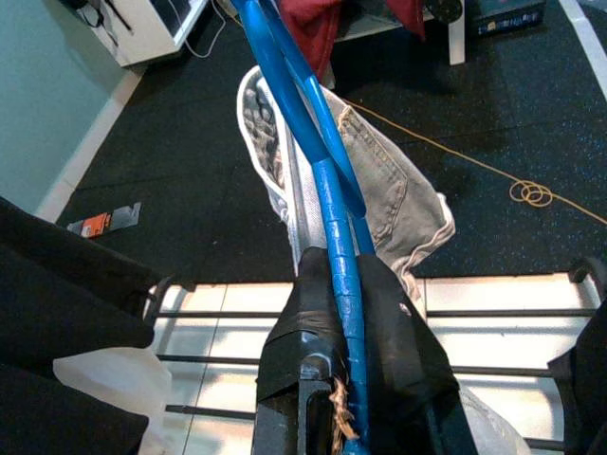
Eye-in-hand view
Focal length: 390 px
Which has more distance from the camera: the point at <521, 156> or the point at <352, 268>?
The point at <521, 156> is more distant.

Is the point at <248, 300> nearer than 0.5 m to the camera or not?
no

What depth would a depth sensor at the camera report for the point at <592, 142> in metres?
It's about 0.966 m away.

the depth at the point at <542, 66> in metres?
Roughly 1.154 m from the viewpoint.

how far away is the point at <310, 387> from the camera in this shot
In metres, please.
The camera is 0.057 m from the point at <310, 387>.

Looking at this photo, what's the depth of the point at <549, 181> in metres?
0.943 m.

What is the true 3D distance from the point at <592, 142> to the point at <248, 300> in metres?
That's roughly 0.979 m.

